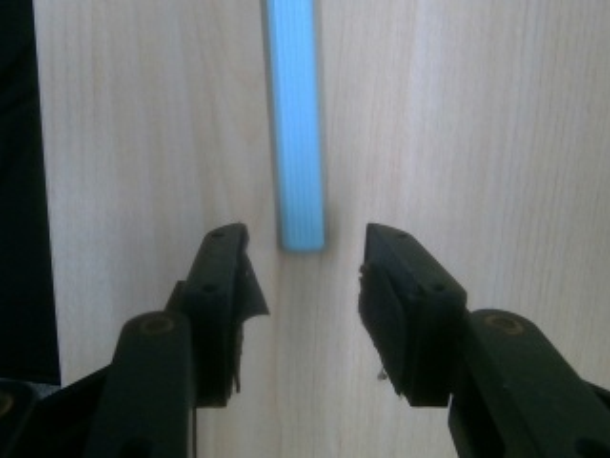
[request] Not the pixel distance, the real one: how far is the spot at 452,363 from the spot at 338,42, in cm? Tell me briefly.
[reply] distance from the spot at 452,363 to the spot at 338,42 is roughly 8.8 cm
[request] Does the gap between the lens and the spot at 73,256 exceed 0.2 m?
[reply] no
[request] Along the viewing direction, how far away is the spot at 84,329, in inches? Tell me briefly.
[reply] Along the camera's viewing axis, the spot at 84,329 is 5.1 in out.
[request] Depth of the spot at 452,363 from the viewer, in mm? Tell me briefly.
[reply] Relative to the camera, the spot at 452,363 sits at a depth of 76 mm.
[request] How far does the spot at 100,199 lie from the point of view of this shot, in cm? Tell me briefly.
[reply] The camera sees the spot at 100,199 at a depth of 12.2 cm.
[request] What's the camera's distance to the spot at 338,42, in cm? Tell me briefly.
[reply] Looking through the camera, the spot at 338,42 is about 11.7 cm away.
